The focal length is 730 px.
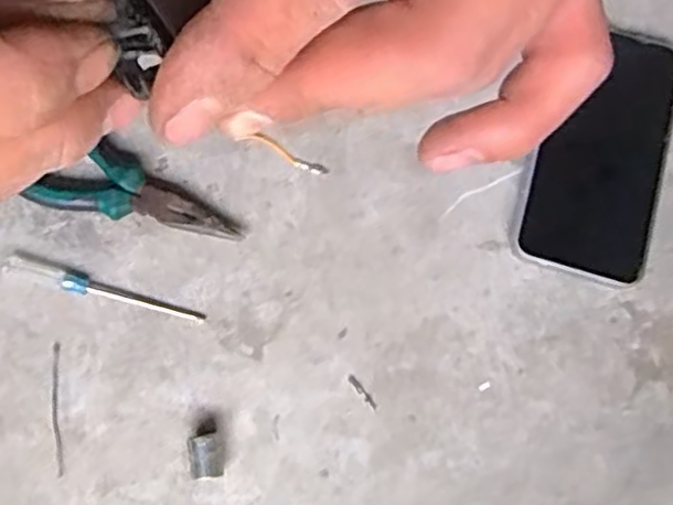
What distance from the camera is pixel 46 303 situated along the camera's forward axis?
0.428 m

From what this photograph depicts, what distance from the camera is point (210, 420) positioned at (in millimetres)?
422

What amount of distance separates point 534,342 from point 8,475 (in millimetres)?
320

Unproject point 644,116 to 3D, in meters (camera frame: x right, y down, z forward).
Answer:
(0.190, -0.084, 0.481)

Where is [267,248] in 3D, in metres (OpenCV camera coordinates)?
(-0.044, -0.002, 0.449)

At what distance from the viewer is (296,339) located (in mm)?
438

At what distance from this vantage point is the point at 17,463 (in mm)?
407

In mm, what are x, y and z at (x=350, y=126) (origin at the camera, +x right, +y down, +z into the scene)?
(7, -80, 472)

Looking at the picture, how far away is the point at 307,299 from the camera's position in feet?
1.456

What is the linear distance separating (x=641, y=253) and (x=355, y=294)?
0.560ft

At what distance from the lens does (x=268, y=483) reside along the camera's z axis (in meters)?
0.417

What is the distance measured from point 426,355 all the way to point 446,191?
10.3cm

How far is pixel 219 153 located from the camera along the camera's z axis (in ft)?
1.500

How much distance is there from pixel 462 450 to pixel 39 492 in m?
0.247

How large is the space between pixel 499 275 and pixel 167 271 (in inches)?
7.97

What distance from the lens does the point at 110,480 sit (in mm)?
408

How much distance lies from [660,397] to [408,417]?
0.151 meters

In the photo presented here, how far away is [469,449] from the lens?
432 millimetres

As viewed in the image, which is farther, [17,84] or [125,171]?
[125,171]

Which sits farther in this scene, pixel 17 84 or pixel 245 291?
pixel 245 291
